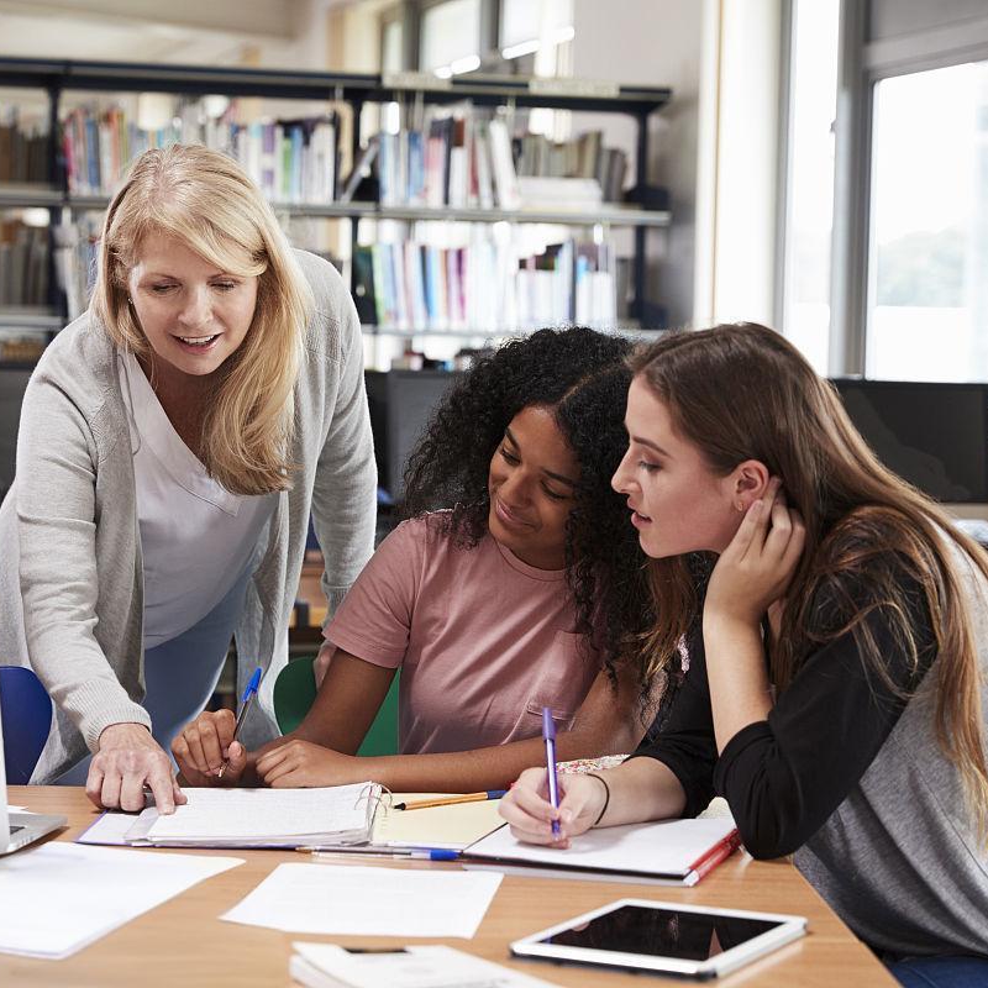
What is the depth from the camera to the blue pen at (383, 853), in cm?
138.7
